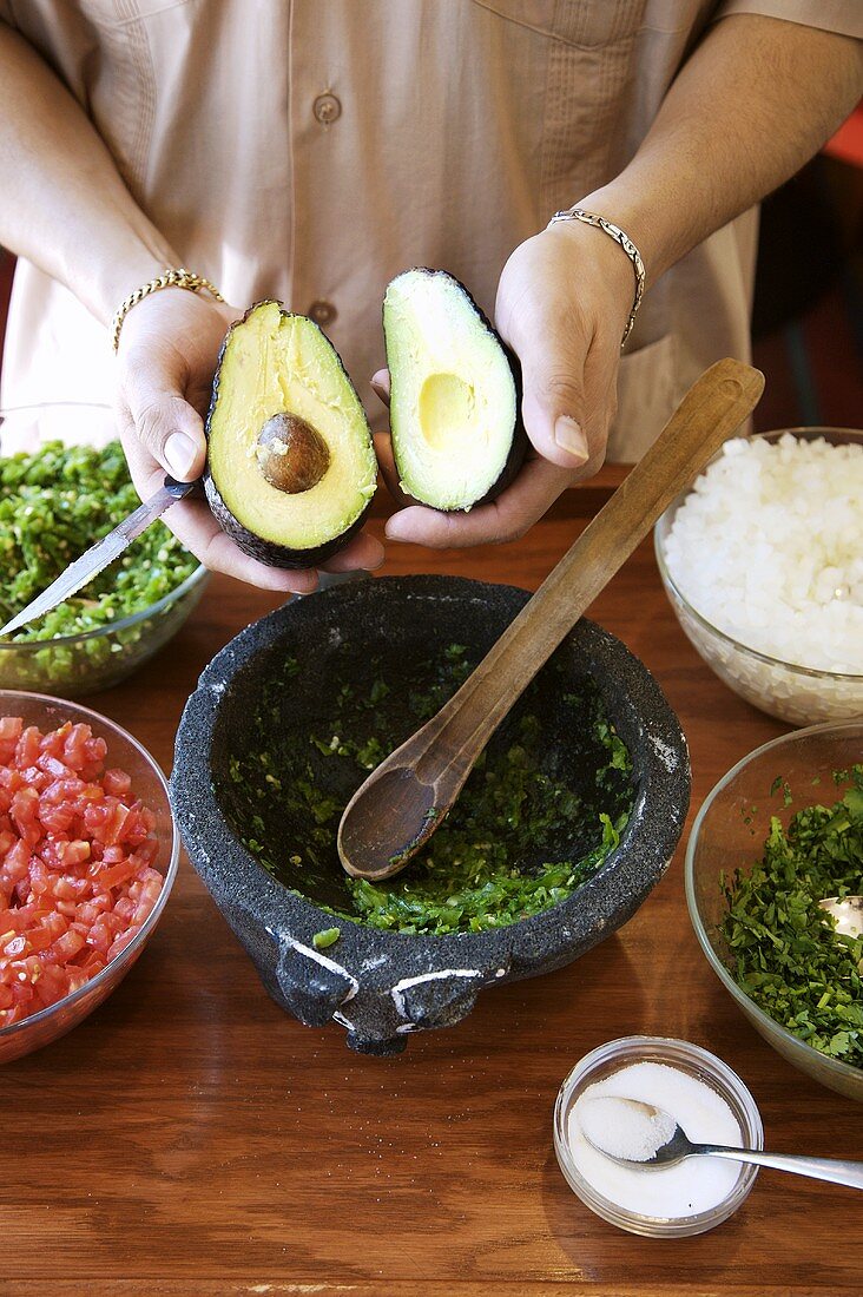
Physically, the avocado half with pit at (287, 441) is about 10 centimetres in length.
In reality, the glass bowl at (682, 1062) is 8 centimetres wide.
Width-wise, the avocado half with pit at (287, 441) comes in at 6 centimetres.
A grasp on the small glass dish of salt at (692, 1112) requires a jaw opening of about 8 centimetres.
